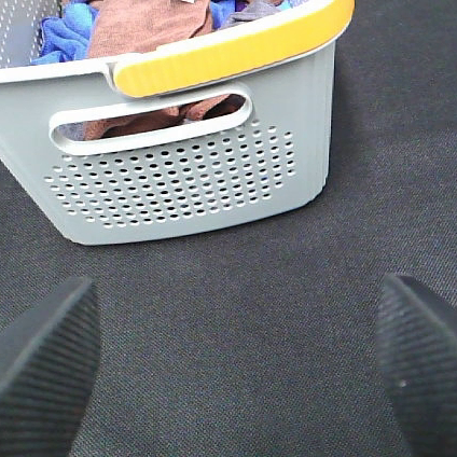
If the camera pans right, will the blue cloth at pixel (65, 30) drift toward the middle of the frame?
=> no
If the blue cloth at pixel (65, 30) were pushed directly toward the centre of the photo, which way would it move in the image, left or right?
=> right
